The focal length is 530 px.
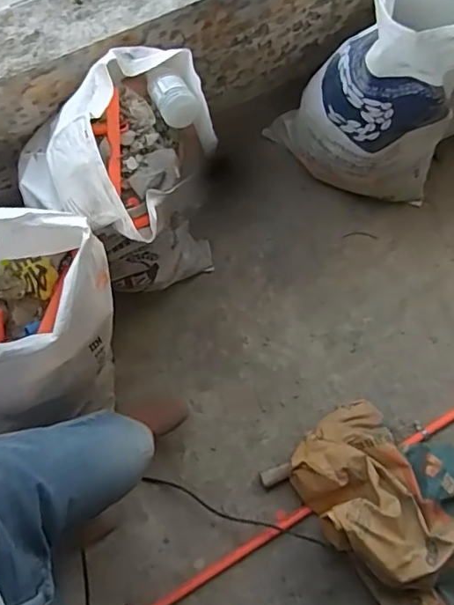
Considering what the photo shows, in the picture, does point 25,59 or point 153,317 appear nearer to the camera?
point 25,59

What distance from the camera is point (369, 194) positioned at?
4.482 feet

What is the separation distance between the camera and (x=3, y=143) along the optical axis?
99.8cm

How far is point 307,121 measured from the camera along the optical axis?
122.2 centimetres

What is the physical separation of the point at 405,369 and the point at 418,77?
783 mm

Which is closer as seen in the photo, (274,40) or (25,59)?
(25,59)

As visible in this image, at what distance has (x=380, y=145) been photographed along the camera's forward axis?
108.9 centimetres

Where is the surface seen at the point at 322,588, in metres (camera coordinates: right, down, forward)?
(0.220, 0.650, 1.288)

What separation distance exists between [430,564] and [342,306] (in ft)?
1.937

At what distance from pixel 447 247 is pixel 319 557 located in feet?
2.779

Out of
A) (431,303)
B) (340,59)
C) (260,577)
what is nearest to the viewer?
(340,59)

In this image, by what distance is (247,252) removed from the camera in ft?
4.545

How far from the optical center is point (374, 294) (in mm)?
1404

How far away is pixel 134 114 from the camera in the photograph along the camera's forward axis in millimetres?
905

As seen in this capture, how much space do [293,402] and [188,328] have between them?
12.53 inches

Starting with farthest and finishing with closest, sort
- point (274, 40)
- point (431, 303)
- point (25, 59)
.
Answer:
point (431, 303) > point (274, 40) > point (25, 59)

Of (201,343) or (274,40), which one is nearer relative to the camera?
(274,40)

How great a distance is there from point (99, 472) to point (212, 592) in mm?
734

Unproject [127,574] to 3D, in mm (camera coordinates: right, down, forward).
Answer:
(-218, 588, 1223)

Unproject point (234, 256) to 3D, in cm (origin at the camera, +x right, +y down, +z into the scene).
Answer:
(2.0, -12.3, 138.1)

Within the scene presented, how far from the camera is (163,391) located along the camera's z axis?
1.343 m

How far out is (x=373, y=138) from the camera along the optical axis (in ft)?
3.435

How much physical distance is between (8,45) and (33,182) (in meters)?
0.233
